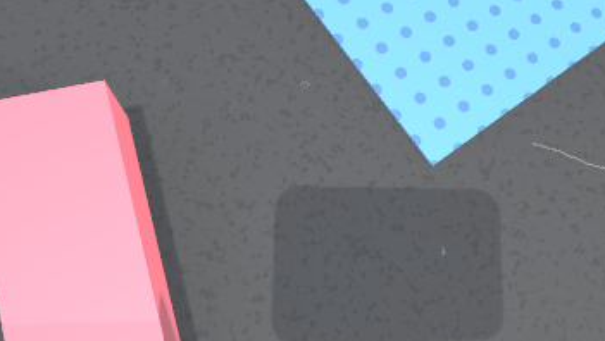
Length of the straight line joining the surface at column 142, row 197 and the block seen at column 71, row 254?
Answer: Around 2.7 centimetres.
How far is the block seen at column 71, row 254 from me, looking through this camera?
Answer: Looks like 14.8 centimetres.
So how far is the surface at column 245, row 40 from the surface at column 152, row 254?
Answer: Around 7.0 centimetres, point to point.
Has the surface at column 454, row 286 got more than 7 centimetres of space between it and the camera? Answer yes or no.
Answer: yes
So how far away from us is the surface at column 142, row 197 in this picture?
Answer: Its depth is about 16.9 centimetres.
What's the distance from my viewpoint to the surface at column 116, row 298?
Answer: Close to 14.5 centimetres.
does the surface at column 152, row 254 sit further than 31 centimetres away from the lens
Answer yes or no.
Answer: no
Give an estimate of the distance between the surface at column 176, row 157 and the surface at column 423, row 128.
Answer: They're about 7.1 centimetres apart.
